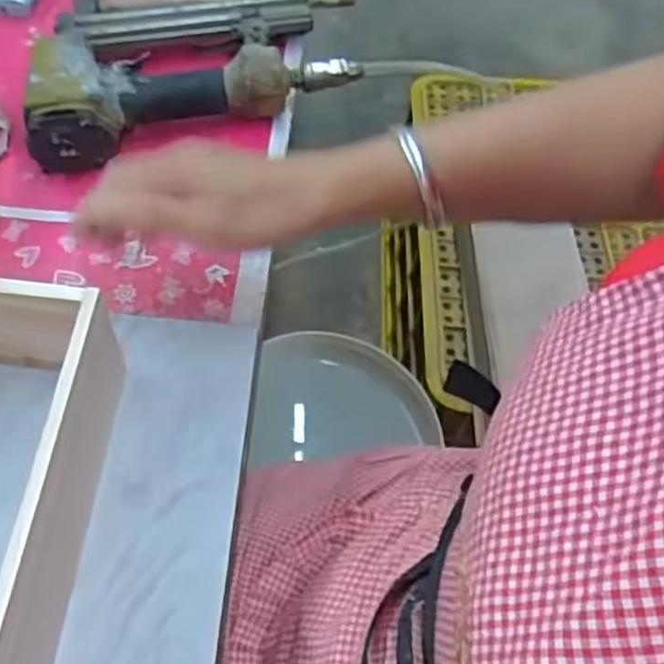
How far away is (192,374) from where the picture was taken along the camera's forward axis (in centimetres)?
43.2

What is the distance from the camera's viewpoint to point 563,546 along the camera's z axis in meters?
0.206

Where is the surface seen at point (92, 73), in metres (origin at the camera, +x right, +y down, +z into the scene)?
(-0.176, -0.190, 0.503)

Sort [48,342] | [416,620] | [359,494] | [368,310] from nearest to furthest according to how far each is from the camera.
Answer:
[416,620] → [48,342] → [359,494] → [368,310]

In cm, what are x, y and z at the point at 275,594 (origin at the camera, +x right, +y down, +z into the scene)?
(-3.6, 16.1, 45.7)

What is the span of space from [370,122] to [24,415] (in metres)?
1.074

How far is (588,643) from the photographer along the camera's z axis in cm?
18.7

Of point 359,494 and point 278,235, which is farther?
point 359,494

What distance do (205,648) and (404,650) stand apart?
9.7cm

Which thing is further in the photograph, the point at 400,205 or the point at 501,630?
the point at 400,205

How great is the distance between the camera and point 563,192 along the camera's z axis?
15.60 inches

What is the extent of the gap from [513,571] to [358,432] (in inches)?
39.72

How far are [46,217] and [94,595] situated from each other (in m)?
0.268

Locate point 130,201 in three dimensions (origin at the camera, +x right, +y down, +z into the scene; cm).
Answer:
(-10.5, -6.8, 36.3)

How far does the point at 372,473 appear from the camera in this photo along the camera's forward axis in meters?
0.499

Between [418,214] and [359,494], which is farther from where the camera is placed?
[359,494]

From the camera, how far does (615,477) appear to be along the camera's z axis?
204mm

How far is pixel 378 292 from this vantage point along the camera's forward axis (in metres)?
1.326

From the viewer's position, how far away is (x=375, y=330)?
4.197 ft

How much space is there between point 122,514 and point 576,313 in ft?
0.852

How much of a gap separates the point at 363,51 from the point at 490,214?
1.480 m

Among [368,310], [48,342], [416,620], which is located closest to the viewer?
[416,620]

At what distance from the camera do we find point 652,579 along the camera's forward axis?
182 millimetres
